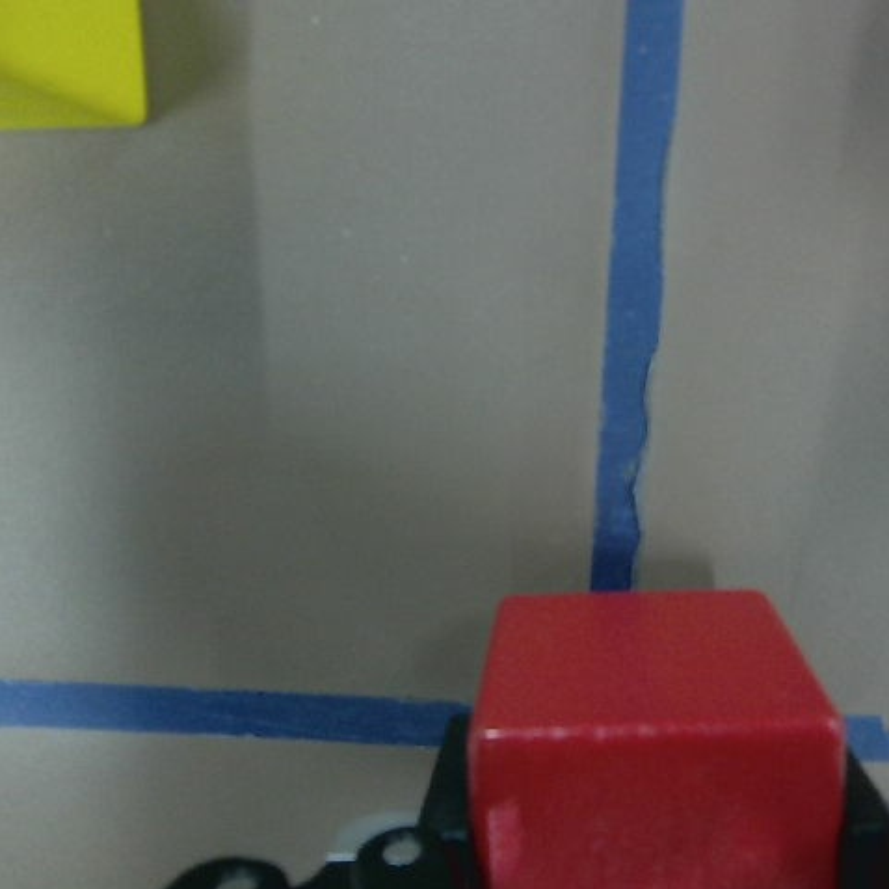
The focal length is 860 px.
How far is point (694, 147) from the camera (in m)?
0.152
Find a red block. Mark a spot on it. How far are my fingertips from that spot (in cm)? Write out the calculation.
Where the fingertips would meet: pixel (635, 759), depth ≈ 16.0 cm
Red block: pixel (657, 739), depth ≈ 11.6 cm
Forward = object depth − fingertip depth = 11.6 − 16.0 = -4.4 cm
Right of the fingertips ≈ 0.0 cm
Down from the fingertips ≈ -1.8 cm
Total distance = √(forward² + right² + down²) = √((-4.4)² + 0.0² + (-1.8)²) = 4.8 cm
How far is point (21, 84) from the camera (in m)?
0.118
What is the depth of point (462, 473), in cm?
16.2
